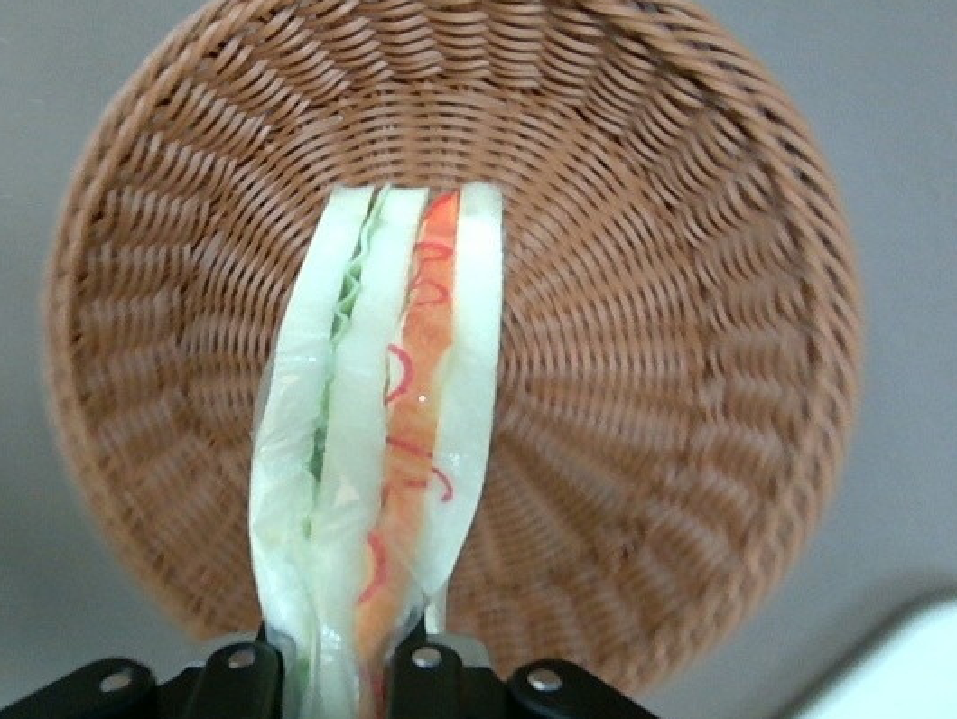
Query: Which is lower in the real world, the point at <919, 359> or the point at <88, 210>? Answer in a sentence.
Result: It's the point at <919, 359>.
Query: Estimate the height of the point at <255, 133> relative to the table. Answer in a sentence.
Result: Its height is 1.9 cm.
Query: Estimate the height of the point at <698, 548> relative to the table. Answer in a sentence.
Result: Its height is 4.1 cm.
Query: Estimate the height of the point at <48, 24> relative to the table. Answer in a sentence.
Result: Its height is 0.0 cm.
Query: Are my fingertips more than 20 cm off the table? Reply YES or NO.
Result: NO
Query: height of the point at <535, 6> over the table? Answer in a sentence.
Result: Its height is 4.9 cm.
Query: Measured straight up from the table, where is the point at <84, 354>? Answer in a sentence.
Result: It's 4.9 cm up.
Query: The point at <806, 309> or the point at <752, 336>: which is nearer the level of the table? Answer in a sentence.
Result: It's the point at <752, 336>.
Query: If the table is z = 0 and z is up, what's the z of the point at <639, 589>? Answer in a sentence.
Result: Its height is 3.5 cm.
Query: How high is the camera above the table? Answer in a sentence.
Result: It's 30.0 cm up.
